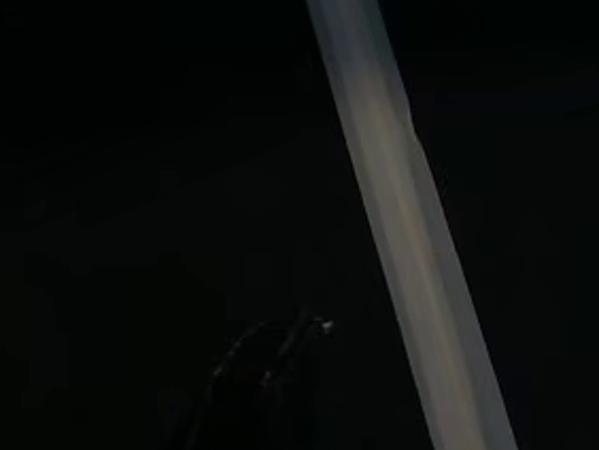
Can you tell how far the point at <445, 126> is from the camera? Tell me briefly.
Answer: Close to 70.2 cm.
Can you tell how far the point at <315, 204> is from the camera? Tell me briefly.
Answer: Close to 70.8 cm.
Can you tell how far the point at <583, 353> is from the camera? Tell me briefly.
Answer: Close to 67.4 cm.
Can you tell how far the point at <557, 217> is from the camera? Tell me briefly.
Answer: Close to 68.5 cm.
